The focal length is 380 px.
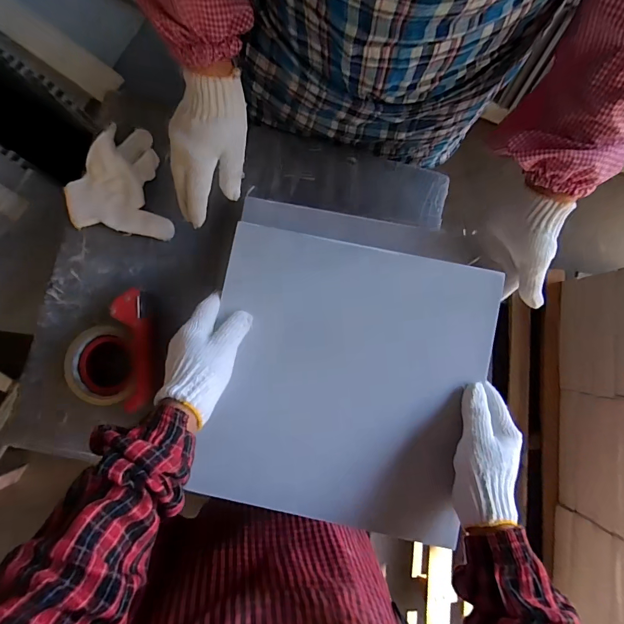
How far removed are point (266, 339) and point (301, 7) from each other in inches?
12.43

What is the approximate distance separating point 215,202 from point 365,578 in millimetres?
553

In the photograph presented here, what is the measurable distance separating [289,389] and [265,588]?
0.237m

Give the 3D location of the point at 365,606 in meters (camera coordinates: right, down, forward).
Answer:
(0.066, 0.364, 0.473)

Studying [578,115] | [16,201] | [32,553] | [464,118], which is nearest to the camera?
[32,553]

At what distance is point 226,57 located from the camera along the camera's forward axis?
361 millimetres

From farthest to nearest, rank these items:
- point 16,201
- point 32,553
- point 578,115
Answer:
point 16,201
point 578,115
point 32,553

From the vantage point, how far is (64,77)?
2.188 feet

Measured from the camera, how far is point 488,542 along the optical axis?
1.087ft

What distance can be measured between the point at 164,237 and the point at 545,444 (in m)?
1.164

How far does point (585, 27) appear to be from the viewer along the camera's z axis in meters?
0.325

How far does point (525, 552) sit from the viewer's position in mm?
325

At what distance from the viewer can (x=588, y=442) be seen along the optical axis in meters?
0.998

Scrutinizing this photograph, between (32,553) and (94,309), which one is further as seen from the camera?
(94,309)

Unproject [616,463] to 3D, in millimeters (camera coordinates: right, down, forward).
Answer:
(733, 363, 917)

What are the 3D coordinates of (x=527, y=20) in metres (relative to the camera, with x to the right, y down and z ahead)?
(0.196, -0.265, 0.348)

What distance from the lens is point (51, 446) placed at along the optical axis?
491 millimetres

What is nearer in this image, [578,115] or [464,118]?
[578,115]

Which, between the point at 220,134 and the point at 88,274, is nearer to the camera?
the point at 220,134

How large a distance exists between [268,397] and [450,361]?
211 millimetres

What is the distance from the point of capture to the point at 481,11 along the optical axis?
27.7 centimetres

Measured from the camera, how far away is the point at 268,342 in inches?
17.67

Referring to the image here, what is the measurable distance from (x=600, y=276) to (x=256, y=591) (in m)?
1.100
